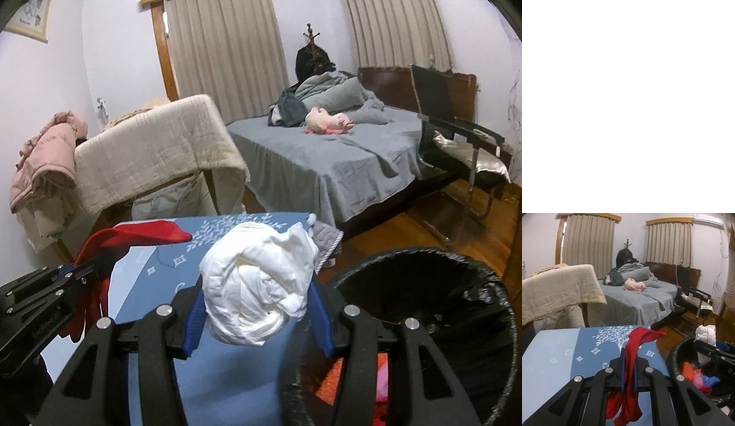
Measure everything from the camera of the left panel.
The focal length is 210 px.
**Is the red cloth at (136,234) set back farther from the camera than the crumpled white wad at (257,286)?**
Yes

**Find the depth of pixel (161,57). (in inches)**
72.9 in

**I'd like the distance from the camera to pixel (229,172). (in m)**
0.749 m

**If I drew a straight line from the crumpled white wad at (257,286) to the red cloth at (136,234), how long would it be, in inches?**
4.3 in

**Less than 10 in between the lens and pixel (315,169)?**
No

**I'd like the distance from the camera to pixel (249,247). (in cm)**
10.4 cm

